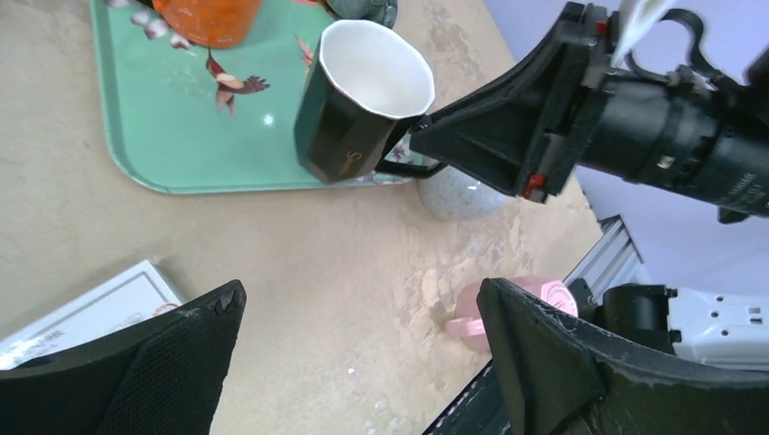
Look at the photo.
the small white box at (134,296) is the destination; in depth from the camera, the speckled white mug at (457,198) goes closer
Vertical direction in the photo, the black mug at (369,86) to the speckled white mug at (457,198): down.
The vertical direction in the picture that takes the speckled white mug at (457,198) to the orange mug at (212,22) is up.
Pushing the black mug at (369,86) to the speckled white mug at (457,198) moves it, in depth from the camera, farther
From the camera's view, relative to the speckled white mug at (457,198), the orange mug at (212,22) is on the left.
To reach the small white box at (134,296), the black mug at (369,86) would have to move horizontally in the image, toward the left.
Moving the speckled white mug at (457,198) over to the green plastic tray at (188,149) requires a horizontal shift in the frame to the left.
